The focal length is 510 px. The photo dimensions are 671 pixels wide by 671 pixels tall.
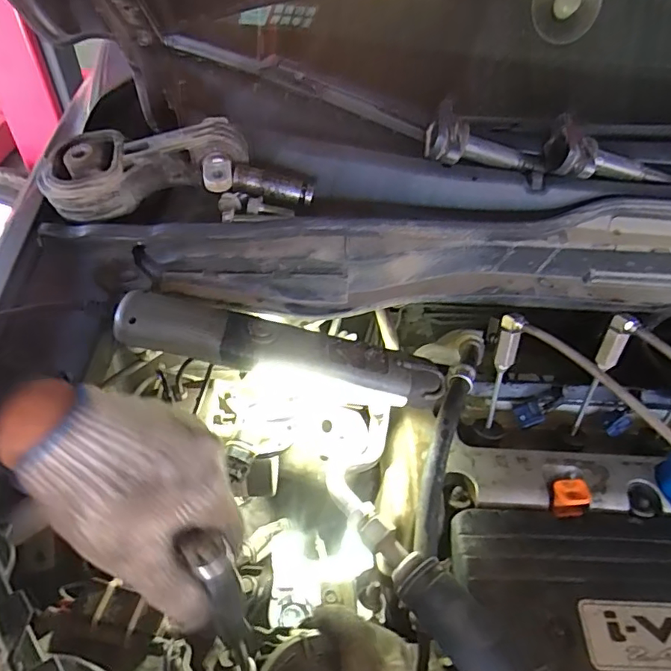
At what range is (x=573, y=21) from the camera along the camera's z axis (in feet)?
6.214

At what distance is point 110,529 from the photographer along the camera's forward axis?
0.270 m

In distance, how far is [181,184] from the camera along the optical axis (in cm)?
53.8

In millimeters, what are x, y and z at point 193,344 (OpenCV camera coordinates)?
(-124, 8, 451)

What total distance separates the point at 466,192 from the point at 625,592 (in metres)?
0.395

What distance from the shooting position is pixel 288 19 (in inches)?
25.19

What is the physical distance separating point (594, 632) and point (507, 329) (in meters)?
0.269

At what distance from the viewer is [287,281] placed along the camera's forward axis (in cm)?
50.7

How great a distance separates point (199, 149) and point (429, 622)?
0.458 m

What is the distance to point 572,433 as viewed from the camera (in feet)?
1.880

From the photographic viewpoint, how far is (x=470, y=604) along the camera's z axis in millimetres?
360

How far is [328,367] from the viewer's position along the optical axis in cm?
47.3

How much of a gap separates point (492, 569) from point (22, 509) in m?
0.392

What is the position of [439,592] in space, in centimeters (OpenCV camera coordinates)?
(7.5, 18.4, 36.7)

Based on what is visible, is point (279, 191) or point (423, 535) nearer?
point (423, 535)

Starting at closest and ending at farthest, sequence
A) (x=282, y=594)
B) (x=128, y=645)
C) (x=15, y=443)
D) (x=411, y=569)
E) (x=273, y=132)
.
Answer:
(x=15, y=443), (x=128, y=645), (x=411, y=569), (x=282, y=594), (x=273, y=132)

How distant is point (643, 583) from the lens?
457mm

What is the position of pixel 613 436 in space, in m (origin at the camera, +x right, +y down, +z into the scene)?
(0.322, 0.116, 0.593)

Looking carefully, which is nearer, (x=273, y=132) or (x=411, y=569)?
(x=411, y=569)

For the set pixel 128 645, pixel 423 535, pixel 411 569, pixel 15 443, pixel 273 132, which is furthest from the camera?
pixel 273 132

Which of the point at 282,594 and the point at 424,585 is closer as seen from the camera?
the point at 424,585

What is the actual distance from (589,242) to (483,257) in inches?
4.02

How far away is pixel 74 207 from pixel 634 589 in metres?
0.627
